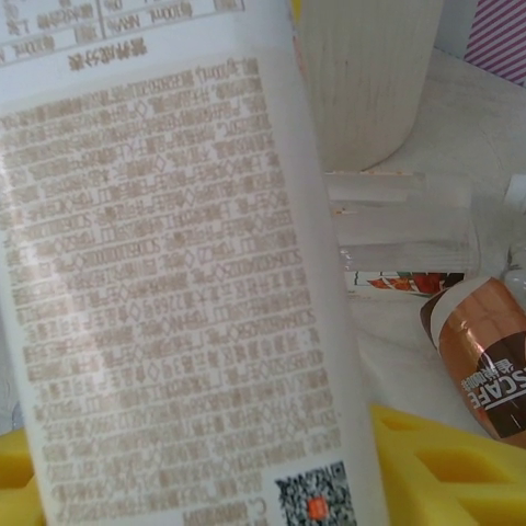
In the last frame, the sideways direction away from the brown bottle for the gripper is left.
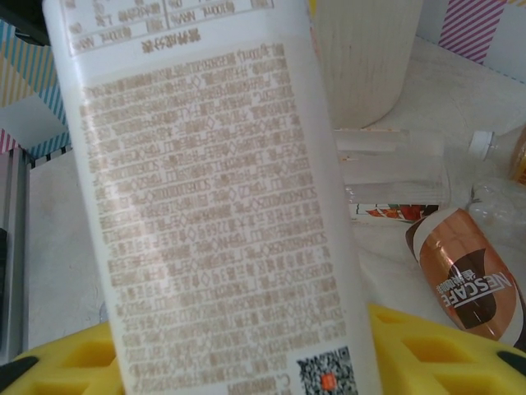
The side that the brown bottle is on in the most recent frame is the right.
